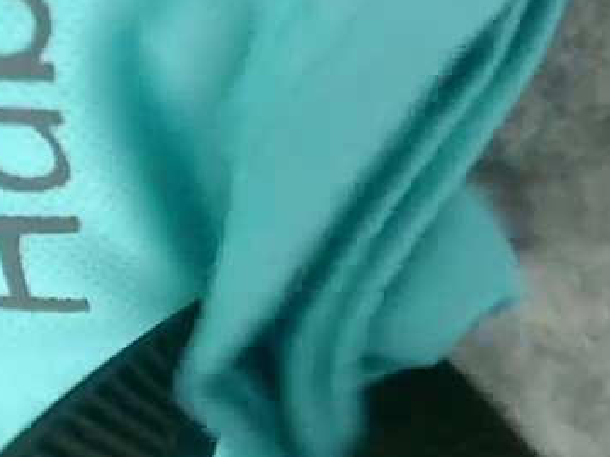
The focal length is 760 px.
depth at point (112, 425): 9.8 cm
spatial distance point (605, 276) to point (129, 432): 7.5 cm
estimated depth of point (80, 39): 9.7 cm
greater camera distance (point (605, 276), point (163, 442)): point (605, 276)
